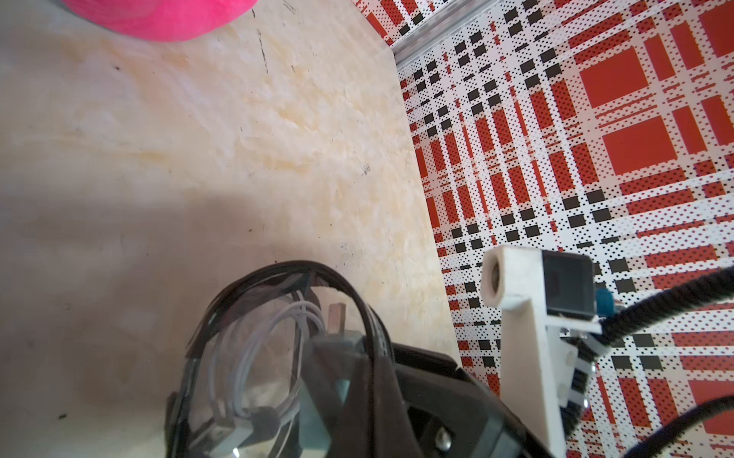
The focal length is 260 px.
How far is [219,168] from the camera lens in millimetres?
182

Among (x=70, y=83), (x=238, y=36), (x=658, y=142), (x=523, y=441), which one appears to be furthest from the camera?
(x=658, y=142)

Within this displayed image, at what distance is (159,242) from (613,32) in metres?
0.670

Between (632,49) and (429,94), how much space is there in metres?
0.341

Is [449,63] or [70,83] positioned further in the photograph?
[449,63]

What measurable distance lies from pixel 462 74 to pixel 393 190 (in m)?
0.344

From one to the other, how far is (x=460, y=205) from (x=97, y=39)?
0.545 meters

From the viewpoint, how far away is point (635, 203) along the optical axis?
0.406 metres

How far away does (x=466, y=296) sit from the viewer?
21.62 inches

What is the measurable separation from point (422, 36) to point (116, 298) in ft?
2.238

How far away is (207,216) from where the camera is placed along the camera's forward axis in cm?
16.9

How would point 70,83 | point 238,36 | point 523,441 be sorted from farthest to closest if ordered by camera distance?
point 238,36 > point 70,83 > point 523,441

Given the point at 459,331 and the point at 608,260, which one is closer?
the point at 608,260

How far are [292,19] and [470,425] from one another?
1.220 feet

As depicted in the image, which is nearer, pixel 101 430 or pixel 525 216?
pixel 101 430

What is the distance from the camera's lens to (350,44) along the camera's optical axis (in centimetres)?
40.3

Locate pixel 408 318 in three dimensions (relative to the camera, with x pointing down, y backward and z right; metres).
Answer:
(0.117, -0.352, 0.051)

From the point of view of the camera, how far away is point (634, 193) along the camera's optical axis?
16.02 inches

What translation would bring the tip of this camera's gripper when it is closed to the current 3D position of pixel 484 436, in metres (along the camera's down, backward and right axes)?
(-0.003, 0.034, 0.027)

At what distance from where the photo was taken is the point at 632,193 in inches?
16.08

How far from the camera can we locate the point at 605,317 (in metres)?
0.131

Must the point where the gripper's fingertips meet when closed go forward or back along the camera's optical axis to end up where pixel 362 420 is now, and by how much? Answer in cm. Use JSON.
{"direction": "back", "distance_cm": 3.9}

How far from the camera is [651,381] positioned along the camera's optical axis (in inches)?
15.29

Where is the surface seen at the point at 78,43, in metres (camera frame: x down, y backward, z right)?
(-0.090, -0.136, -0.154)

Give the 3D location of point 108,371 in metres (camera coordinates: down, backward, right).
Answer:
(0.062, -0.117, -0.119)

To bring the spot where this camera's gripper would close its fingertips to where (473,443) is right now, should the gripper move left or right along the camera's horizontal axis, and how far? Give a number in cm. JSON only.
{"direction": "right", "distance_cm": 2.7}

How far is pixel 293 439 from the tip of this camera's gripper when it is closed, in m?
0.038
